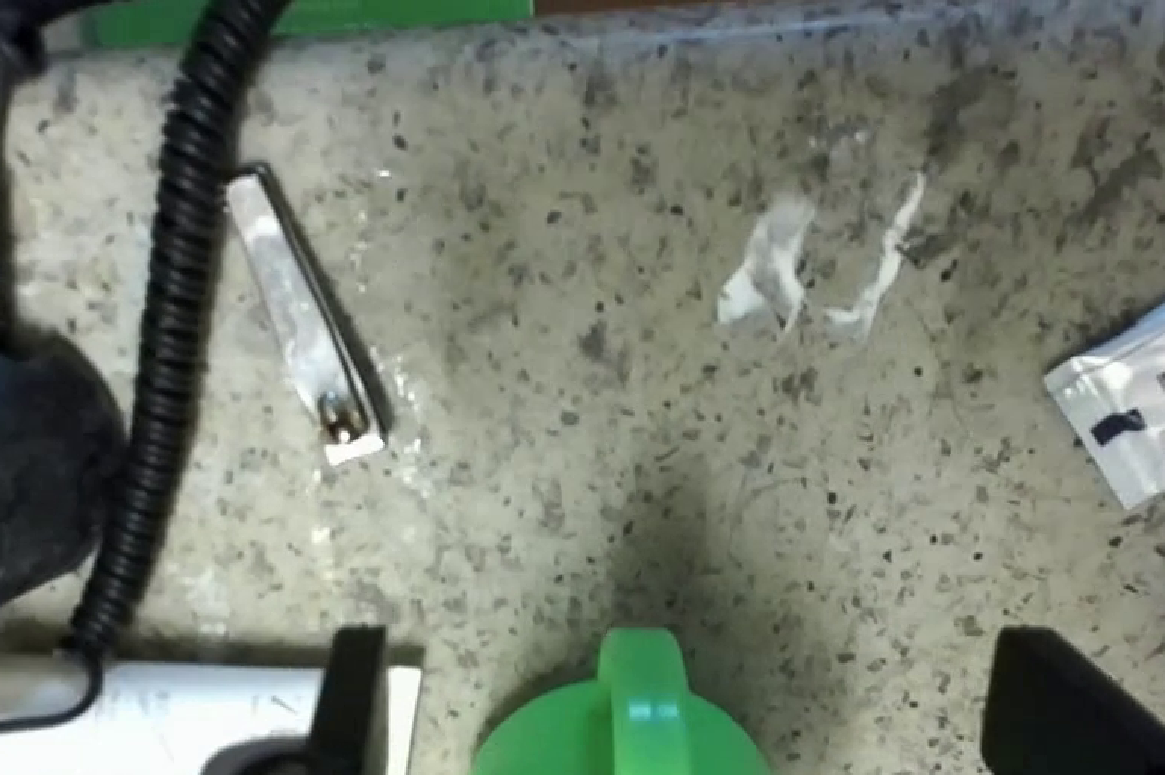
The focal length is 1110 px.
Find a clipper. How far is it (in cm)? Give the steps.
Location: (305, 321)
Edges: (241, 175), (362, 456)
Apparent size = sqrt((362 - 241)^2 + (456 - 175)^2) = 306 px
Actual size ≈ 5.7 cm
Depth = focal length * actual size / apparent size = 1110 * 5.7 / 306 = 20.7 cm
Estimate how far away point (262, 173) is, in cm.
20.9
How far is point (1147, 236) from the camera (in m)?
0.208
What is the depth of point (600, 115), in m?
0.204
